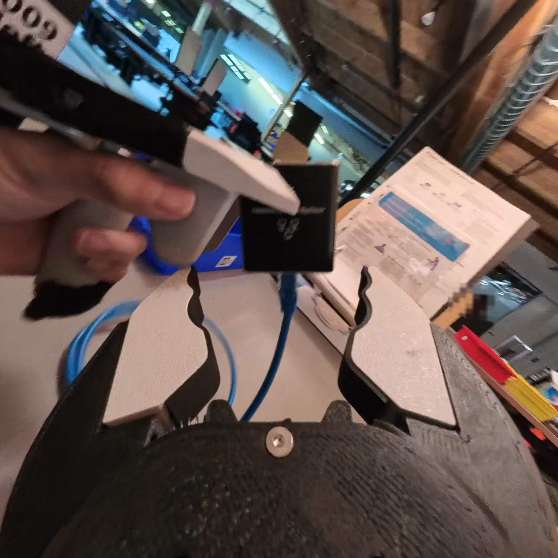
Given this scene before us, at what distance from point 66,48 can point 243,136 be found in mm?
2913

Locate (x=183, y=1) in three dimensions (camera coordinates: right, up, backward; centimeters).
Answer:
(-190.1, 550.2, -464.8)

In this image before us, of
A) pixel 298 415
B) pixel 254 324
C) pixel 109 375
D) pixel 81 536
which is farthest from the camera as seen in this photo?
pixel 254 324

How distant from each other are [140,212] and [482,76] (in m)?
3.988

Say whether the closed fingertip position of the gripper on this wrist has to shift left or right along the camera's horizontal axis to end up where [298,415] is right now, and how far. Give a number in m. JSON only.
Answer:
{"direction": "right", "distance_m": 0.028}

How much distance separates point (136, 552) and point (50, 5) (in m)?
0.202

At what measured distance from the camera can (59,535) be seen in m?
0.040

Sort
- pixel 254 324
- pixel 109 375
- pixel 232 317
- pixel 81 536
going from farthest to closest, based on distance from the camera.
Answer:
pixel 254 324 → pixel 232 317 → pixel 109 375 → pixel 81 536

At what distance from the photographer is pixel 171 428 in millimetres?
63

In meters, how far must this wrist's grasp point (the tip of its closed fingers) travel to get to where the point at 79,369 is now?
0.212

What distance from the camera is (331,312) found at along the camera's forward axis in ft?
2.246

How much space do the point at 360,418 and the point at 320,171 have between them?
1.438 ft

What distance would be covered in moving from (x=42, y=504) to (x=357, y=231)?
0.572 meters

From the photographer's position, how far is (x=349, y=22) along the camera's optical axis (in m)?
4.363

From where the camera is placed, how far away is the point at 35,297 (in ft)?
0.418

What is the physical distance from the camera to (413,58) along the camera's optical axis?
3.914 metres

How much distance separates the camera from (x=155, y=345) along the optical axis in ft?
0.250

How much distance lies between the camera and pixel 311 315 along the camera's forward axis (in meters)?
0.594

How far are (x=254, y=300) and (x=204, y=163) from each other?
1.317ft

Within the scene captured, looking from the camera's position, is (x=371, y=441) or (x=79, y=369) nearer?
(x=371, y=441)

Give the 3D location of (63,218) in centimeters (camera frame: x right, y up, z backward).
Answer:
(-11.1, 3.1, -12.1)

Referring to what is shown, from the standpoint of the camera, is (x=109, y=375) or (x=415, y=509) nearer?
(x=415, y=509)

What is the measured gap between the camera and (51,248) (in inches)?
4.84

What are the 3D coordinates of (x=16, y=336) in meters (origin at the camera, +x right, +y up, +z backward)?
(-0.226, -0.050, -0.201)

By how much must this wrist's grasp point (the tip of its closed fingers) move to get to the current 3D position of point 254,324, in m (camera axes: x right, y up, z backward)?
(-0.045, -0.091, -0.282)

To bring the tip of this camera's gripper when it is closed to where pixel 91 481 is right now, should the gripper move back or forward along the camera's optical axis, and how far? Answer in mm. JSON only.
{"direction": "back", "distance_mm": 97}
